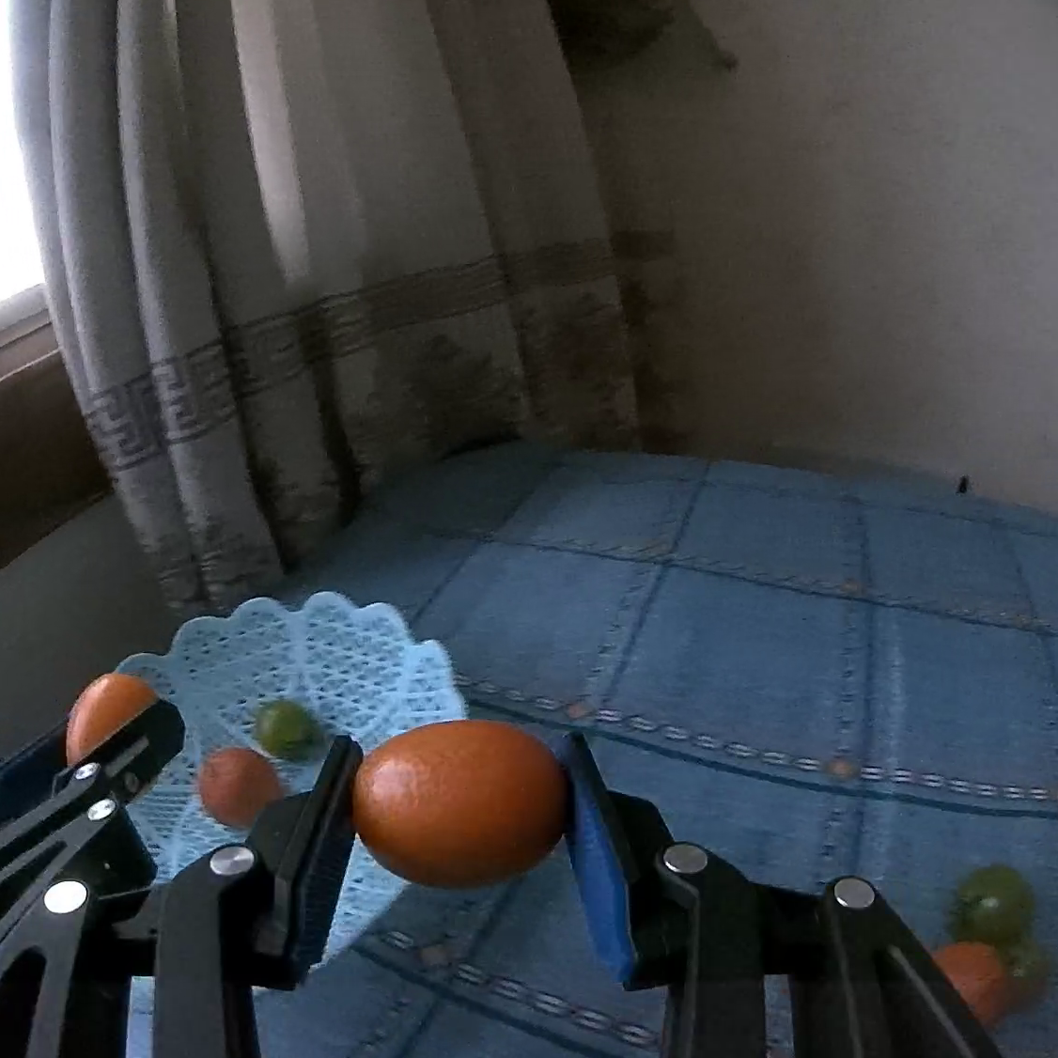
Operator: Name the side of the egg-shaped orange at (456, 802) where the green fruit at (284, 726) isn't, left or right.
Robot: right
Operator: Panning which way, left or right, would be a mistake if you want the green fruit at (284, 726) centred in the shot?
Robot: right
